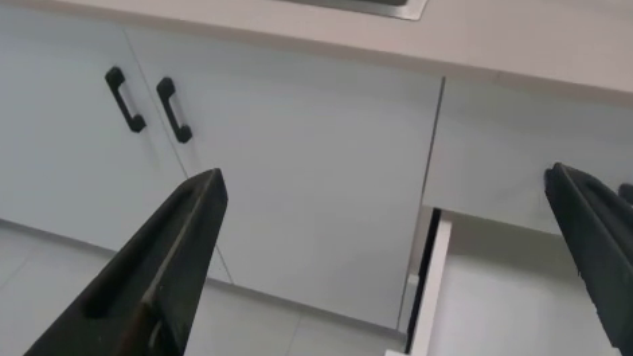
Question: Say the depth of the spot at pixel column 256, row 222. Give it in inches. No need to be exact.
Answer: 31 inches from the camera.

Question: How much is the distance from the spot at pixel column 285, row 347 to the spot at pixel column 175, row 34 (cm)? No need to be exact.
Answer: Around 75 centimetres.

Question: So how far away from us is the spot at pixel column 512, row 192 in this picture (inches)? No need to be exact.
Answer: The spot at pixel column 512, row 192 sits about 21 inches away.

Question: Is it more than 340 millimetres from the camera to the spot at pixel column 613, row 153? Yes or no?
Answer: Yes.

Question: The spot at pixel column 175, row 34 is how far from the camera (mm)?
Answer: 525 millimetres or so.

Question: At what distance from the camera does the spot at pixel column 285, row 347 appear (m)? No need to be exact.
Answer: Close to 1.02 metres.

